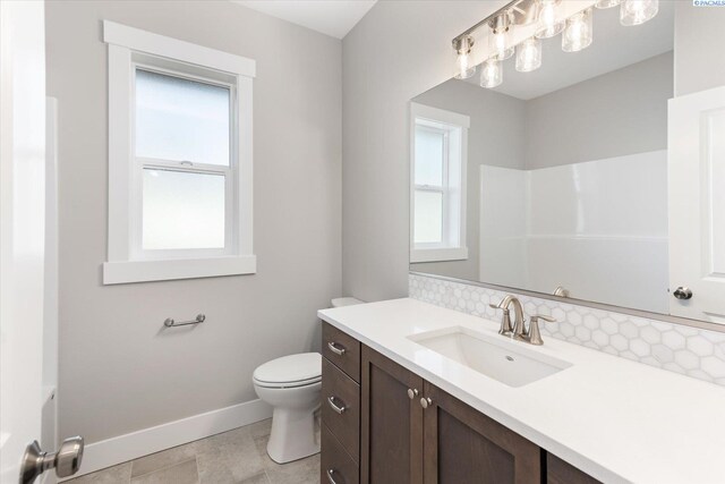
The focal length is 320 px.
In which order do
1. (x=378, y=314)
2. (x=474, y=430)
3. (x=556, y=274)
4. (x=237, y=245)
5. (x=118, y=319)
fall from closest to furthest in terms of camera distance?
(x=474, y=430), (x=556, y=274), (x=378, y=314), (x=118, y=319), (x=237, y=245)

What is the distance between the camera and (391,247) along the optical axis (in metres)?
1.95

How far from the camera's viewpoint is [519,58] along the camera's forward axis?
1.26 metres

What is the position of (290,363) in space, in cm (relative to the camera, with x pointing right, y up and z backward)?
(-42, -71, -190)

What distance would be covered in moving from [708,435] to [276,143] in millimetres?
2262

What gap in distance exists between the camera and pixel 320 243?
240 centimetres

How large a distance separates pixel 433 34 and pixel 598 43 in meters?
0.82

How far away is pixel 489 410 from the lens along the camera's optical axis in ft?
2.33

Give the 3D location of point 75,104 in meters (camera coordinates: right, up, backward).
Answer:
(-1.46, 0.70, -1.65)

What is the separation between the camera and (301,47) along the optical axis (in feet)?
7.53

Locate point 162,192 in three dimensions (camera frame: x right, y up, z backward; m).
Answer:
(-1.21, 0.30, -1.97)

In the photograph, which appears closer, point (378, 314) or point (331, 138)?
point (378, 314)

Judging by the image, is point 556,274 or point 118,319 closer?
point 556,274

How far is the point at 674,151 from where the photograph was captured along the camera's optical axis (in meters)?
0.87

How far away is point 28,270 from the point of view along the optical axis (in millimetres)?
446

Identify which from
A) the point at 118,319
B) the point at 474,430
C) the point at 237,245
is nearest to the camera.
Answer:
the point at 474,430

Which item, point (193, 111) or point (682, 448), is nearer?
point (682, 448)

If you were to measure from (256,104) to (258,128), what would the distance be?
154 millimetres

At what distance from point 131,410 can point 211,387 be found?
40cm

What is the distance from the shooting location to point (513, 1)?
123 cm

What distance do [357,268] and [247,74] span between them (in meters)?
1.45

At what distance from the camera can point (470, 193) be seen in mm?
1493

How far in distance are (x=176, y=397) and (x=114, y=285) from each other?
0.74m
